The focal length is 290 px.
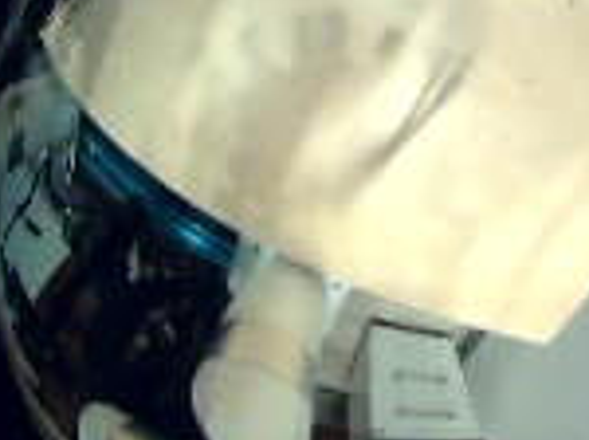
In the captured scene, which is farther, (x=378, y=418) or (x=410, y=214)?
(x=378, y=418)

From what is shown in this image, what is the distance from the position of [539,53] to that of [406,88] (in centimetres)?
12.4

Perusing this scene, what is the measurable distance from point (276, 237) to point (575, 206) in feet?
1.024

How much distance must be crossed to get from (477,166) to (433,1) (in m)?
0.150

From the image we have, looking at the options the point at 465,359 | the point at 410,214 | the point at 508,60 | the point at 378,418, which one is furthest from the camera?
the point at 465,359

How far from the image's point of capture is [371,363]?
107.5cm

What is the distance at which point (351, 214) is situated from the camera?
0.937 feet

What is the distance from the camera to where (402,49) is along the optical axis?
209mm

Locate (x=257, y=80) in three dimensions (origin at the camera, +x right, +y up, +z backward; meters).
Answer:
(-0.041, 0.111, -0.262)

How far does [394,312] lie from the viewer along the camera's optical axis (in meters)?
1.226

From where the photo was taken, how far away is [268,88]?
261mm

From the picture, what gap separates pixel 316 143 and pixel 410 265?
5.85 inches

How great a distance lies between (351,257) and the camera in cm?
30.7

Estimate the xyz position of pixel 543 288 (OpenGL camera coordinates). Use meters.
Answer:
(0.270, -0.096, -0.259)

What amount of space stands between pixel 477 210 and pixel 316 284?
184 mm

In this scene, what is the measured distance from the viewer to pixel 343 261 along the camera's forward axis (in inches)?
12.25

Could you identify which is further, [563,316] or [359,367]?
[359,367]

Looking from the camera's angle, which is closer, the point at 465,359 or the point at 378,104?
the point at 378,104

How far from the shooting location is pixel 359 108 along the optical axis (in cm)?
24.2

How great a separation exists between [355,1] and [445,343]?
1.284 m

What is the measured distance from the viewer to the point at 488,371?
3.128 ft

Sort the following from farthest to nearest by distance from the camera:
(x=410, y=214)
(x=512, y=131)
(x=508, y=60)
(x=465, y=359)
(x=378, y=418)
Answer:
(x=465, y=359), (x=378, y=418), (x=410, y=214), (x=512, y=131), (x=508, y=60)

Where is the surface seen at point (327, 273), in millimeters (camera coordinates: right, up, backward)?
(32, -54, -330)
